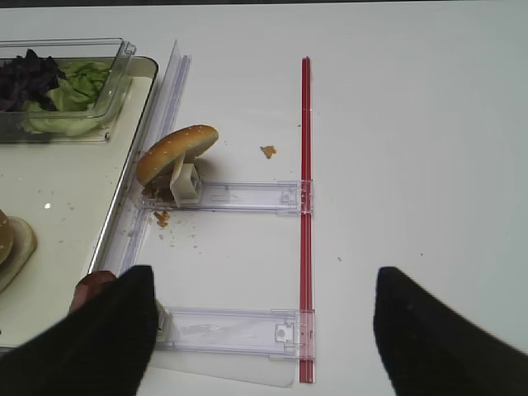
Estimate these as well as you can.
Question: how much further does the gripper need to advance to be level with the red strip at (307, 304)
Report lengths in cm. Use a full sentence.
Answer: The gripper's remaining advance to be level with the red strip at (307, 304) is 18.2 cm.

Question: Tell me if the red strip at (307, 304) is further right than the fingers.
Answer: Yes

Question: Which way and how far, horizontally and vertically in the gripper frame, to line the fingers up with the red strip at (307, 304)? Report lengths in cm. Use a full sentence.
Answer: The gripper should go 3.6 cm to the right and 14.6 cm down.

